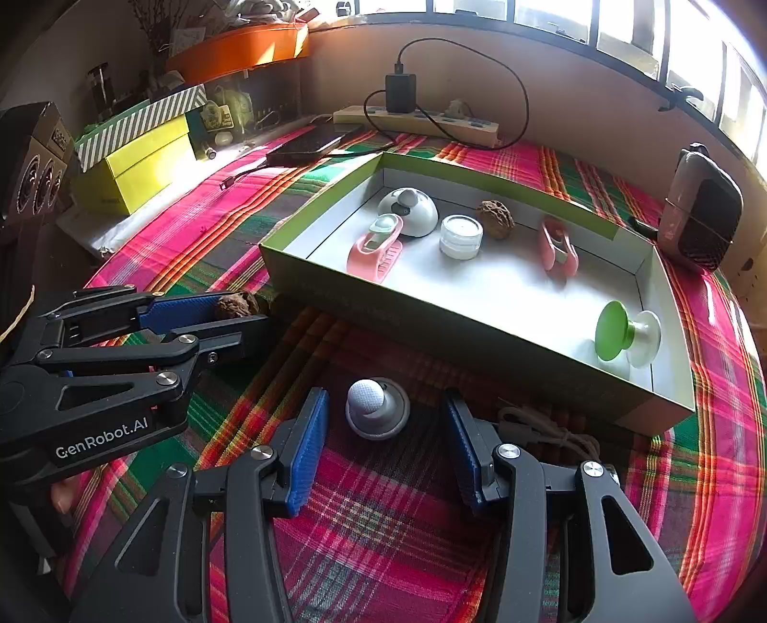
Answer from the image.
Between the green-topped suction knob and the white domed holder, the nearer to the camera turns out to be the green-topped suction knob.
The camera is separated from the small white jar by 16.9 centimetres.
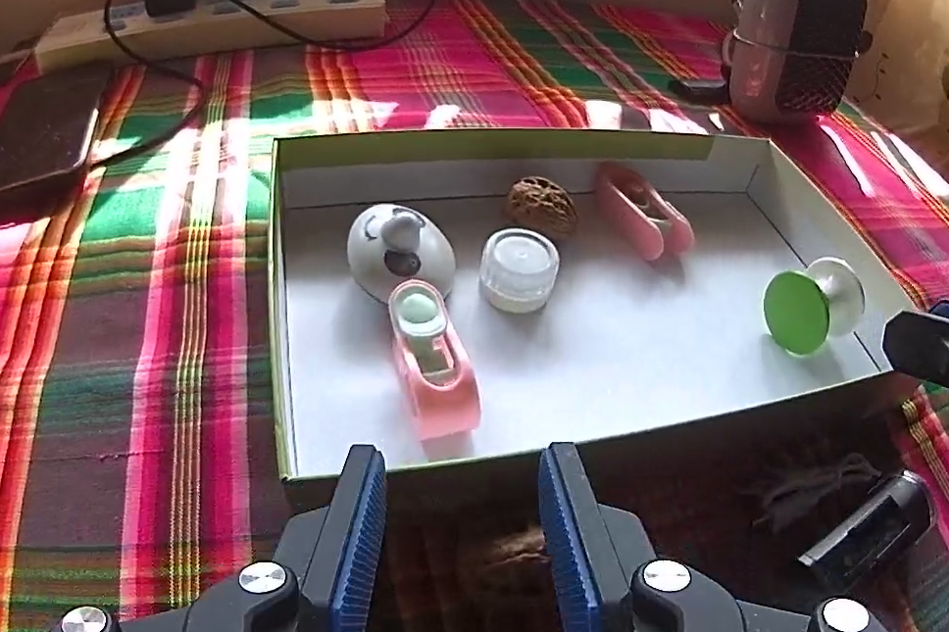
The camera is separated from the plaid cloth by 18.9 centimetres.
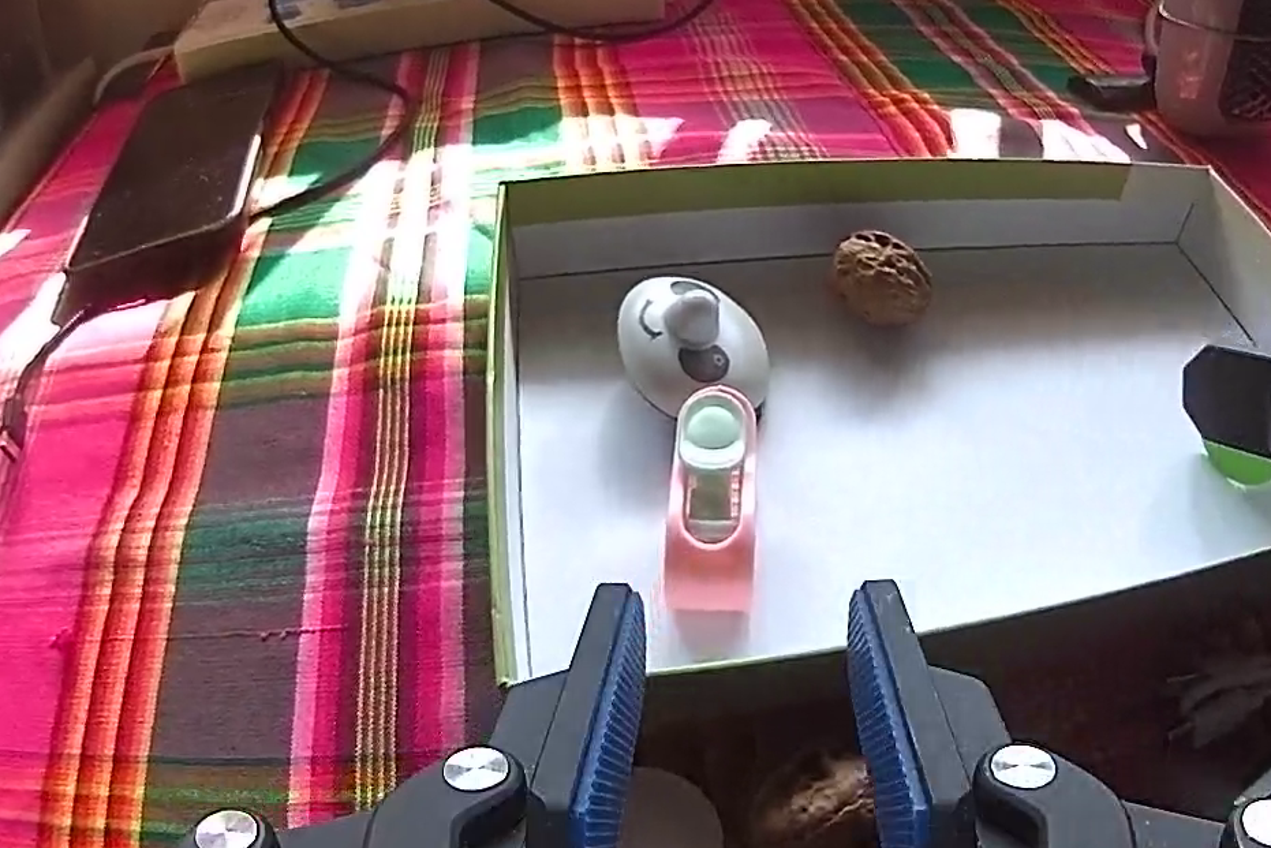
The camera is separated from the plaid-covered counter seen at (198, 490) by 18.6 centimetres.
